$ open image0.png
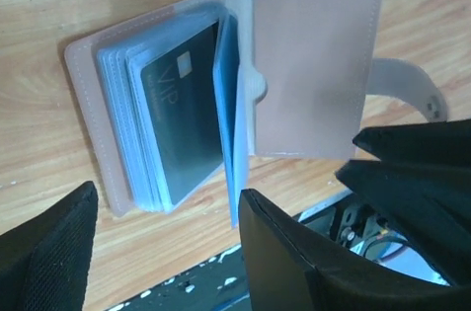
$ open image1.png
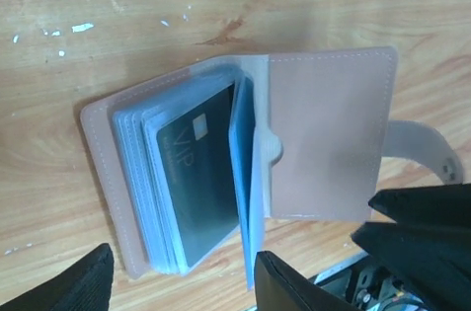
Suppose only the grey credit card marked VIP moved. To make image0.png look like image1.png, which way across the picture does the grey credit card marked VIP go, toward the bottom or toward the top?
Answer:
toward the bottom
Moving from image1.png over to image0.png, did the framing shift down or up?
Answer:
down
